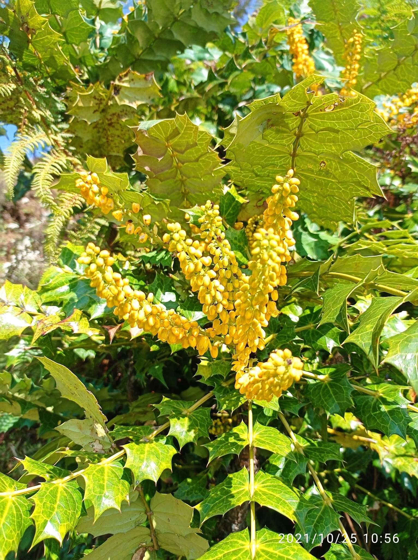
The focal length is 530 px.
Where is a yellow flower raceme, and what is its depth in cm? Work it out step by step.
Position in the image: (139, 303)
Edge pixels: (79, 257), (217, 353)
Span in the image = √((217 - 79)² + (353 - 257)²) = 168 px
Physical span ≈ 11.2 cm
Distance = focal length × physical span / span in the image = 530 × 11.2 / 168 = 35.3 cm
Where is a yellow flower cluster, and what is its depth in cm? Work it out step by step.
Position in the image: (264, 270)
Edge pixels: (239, 370), (292, 169)
Span in the image = √((292 - 239)² + (370 - 169)²) = 208 px
Physical span ≈ 13.8 cm
Distance = focal length × physical span / span in the image = 530 × 13.8 / 208 = 35.2 cm
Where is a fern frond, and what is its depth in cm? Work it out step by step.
Position in the image: (19, 155)
Edge pixels: (6, 195), (39, 129)
Span in the image = √((39 - 6)² + (195 - 129)²) = 74 px
Physical span ≈ 7.3 cm
Distance = focal length × physical span / span in the image = 530 × 7.3 / 74 = 52.3 cm
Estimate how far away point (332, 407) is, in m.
0.428
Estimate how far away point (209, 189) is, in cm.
49.1
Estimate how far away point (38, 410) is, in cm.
59.0
